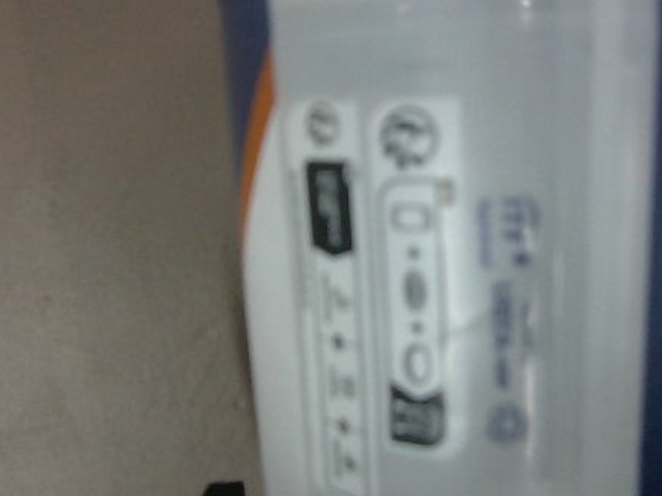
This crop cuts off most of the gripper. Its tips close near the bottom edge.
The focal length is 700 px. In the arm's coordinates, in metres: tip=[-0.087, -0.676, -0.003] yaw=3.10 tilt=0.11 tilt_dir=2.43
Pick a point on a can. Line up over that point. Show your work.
Can: at (511, 89)
Where the gripper would land: (454, 494)
Error right in the picture ~ -0.006 m, ignoring height (the point only appears right of the landing spot because of the viewpoint)
Error up in the picture ~ 0.087 m
Picture right, in the arm's axes = (cos(yaw), sin(yaw)) = (cos(3.10), sin(3.10)) = (-0.999, 0.042)
Picture up, in the arm's axes = (-sin(yaw), cos(yaw)) = (-0.042, -0.999)
Move = error right * picture right + error up * picture up = -0.006 * (-0.999, 0.042) + 0.087 * (-0.042, -0.999) = (0.002, -0.087) m
Goal = tip + move = (-0.087, -0.676) + (0.002, -0.087) = (-0.085, -0.763) m
Distance to move = sqrt(0.002**2 + (-0.087)**2) = 0.087 m
Lined up before the move (within 0.02 m)? 0.087 >= 0.02, so no
